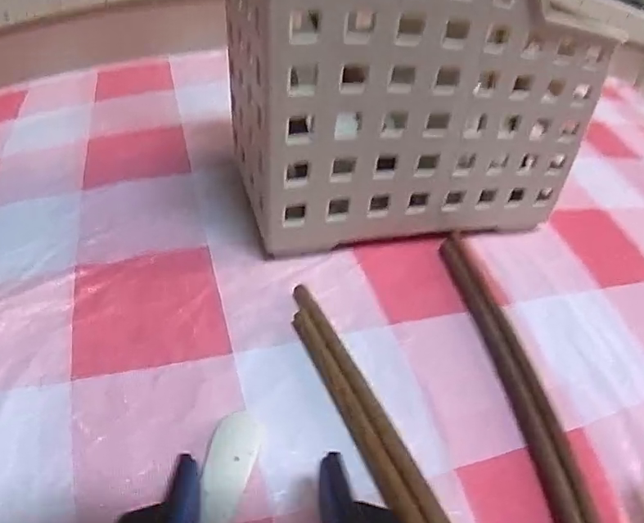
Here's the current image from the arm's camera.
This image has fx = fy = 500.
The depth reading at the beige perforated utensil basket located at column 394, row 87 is 16.4 cm.
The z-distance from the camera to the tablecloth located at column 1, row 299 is 17.5 cm.
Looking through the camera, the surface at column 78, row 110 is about 30.1 cm away.
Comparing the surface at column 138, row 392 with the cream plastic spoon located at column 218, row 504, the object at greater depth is the surface at column 138, row 392.
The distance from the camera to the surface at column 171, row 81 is 33.7 cm.
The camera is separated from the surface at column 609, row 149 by 34.1 cm.
